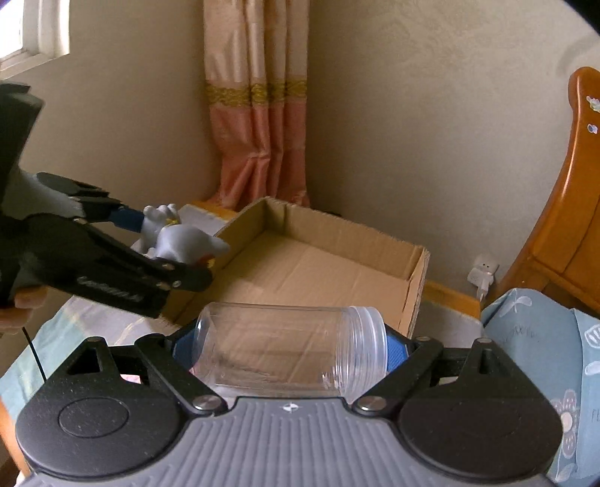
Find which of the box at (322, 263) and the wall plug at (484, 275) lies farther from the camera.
wall plug

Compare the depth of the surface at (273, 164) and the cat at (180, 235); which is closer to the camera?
cat at (180, 235)

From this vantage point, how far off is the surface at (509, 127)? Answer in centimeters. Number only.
50.8

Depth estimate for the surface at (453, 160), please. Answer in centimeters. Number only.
66.3

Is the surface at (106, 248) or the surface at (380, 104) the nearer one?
surface at (106, 248)

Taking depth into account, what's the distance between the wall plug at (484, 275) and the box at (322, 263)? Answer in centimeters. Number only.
69.1

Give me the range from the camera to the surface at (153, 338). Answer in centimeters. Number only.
9.2

